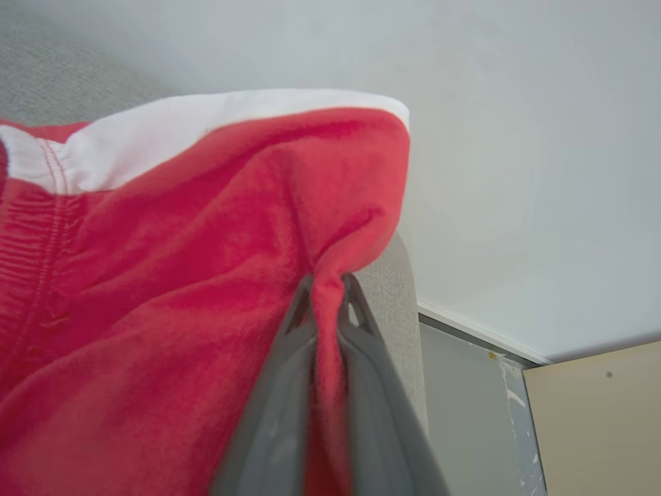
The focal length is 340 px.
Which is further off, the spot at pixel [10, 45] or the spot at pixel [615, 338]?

spot at pixel [615, 338]

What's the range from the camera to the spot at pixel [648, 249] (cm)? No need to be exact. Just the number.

46

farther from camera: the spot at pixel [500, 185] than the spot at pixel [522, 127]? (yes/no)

yes

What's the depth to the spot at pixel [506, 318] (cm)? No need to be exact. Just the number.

65

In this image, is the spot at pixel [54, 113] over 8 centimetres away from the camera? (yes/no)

yes

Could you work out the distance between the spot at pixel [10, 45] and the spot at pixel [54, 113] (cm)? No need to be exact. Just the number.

5

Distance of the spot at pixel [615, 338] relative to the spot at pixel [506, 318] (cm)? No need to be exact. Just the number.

26

